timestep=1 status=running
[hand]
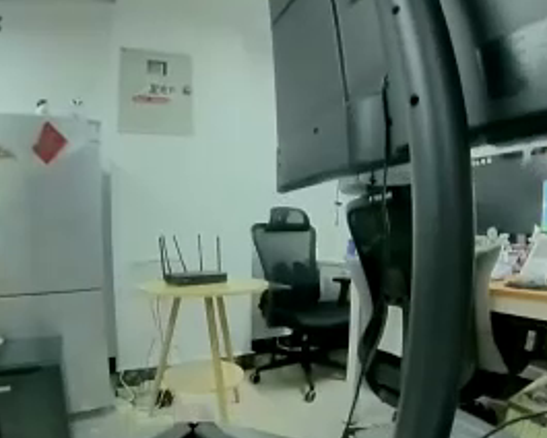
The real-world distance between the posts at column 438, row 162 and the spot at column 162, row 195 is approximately 174 centimetres.
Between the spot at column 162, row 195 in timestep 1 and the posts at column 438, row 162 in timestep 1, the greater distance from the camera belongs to the spot at column 162, row 195 in timestep 1.
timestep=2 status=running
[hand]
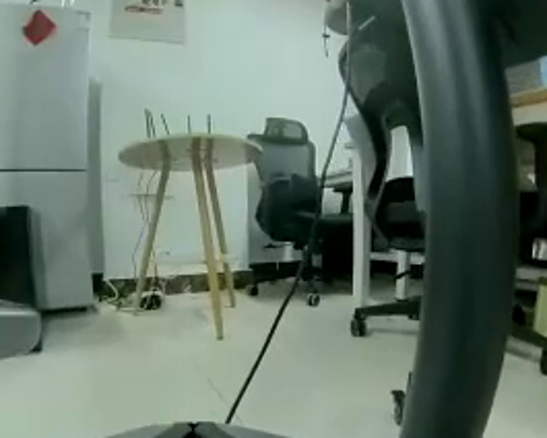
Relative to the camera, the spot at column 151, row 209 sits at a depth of 169 centimetres.
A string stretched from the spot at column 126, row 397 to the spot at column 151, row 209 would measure 127 centimetres.
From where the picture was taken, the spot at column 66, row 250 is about 116 centimetres away.
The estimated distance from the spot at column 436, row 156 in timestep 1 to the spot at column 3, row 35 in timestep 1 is 255 centimetres.
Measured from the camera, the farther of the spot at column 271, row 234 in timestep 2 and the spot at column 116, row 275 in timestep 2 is the spot at column 271, row 234 in timestep 2.
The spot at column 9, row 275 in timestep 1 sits 101 centimetres from the camera.
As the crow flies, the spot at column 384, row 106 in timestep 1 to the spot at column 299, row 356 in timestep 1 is 187 centimetres.
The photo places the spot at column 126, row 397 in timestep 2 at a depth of 57 centimetres.
